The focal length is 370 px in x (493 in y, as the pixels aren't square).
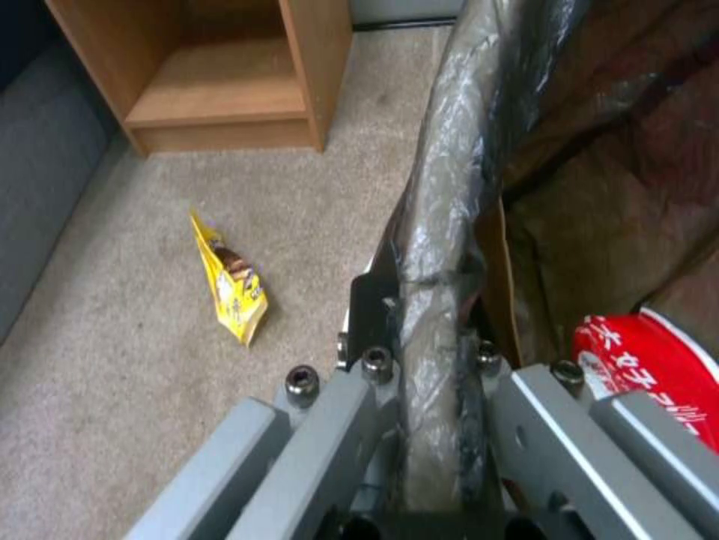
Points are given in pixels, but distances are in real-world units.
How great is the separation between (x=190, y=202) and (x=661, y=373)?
26.69 inches

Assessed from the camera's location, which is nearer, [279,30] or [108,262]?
[108,262]

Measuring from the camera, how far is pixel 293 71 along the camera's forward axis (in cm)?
69.0

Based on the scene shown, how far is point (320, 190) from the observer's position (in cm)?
63.3

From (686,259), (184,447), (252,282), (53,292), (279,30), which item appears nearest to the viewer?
(686,259)

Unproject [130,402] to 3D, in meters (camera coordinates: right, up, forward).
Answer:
(-0.311, -0.126, 0.505)

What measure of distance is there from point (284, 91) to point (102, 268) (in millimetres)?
388

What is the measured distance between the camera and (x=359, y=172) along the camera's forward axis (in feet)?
2.095

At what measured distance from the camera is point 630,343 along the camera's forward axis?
0.794 feet

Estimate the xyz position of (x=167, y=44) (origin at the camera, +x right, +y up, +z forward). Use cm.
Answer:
(-40.7, 37.1, 78.2)

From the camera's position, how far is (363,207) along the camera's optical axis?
1.965 ft

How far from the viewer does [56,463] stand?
1.584ft

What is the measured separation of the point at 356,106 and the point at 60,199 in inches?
22.27

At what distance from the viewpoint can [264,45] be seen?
0.752m

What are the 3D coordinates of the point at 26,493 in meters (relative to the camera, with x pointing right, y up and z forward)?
(-0.422, -0.203, 0.471)

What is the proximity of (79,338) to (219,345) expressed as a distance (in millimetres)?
238

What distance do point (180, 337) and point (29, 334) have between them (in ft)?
0.893

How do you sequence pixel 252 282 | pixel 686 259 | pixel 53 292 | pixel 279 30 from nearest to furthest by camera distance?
pixel 686 259
pixel 252 282
pixel 53 292
pixel 279 30

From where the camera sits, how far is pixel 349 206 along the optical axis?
60.6 cm

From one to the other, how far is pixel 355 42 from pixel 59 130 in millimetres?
597

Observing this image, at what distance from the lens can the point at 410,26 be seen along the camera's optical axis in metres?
0.827

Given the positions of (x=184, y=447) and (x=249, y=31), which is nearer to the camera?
(x=184, y=447)

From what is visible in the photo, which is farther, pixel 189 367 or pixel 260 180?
pixel 260 180
